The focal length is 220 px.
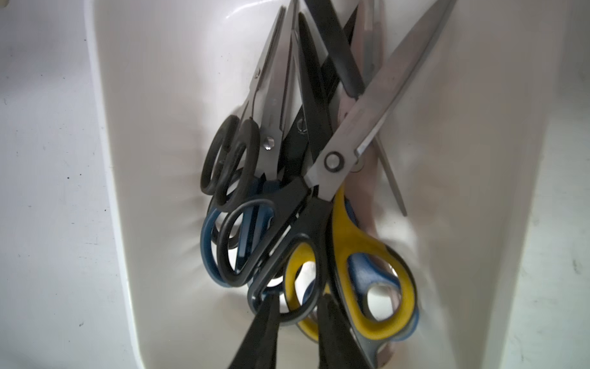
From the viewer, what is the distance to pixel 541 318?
0.405 feet

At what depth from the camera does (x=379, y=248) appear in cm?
10.4

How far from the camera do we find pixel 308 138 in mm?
102

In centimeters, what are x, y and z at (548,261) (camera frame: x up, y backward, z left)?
(-3.9, -11.8, -13.7)

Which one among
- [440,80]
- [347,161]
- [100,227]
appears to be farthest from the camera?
[100,227]

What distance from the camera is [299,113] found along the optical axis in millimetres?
112

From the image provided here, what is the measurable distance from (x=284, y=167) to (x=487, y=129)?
108 millimetres

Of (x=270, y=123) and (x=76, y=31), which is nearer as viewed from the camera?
(x=270, y=123)

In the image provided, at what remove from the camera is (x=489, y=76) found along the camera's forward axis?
0.109 m

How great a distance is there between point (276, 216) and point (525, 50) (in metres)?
0.140

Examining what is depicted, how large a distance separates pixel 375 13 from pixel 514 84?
77mm

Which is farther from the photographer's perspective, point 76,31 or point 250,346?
point 76,31

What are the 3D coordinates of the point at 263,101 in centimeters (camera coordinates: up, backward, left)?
(4.0, -11.1, 1.6)

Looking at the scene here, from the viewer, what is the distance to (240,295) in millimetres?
172

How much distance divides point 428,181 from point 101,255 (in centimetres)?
28.6

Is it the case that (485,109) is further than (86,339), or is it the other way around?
(86,339)

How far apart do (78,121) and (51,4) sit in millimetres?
86

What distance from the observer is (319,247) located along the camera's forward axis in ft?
0.304

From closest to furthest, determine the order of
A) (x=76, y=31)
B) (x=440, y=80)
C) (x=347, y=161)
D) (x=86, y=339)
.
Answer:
1. (x=347, y=161)
2. (x=440, y=80)
3. (x=76, y=31)
4. (x=86, y=339)

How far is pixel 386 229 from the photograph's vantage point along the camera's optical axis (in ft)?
0.445

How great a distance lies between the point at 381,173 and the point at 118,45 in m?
0.144

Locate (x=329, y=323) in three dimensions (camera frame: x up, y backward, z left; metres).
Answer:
(-0.045, -0.075, -0.012)

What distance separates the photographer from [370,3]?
0.370ft
